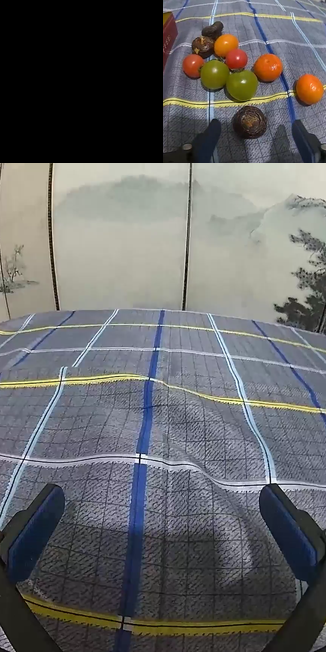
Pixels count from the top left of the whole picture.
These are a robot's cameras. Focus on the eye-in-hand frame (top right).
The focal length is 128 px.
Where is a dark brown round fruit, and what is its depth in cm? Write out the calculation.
Location: (249, 122)
Endpoints: (238, 110), (261, 136)
Size in pixels = sqrt((261 - 238)^2 + (136 - 110)^2) = 35 px
Actual size: about 3.5 cm
Depth = focal length * actual size / size in pixels = 128 * 3.5 / 35 = 12.8 cm
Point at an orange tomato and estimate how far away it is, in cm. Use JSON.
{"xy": [226, 44], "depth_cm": 17.4}
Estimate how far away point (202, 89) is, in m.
0.16
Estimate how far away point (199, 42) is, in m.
0.18
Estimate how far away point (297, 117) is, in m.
0.15
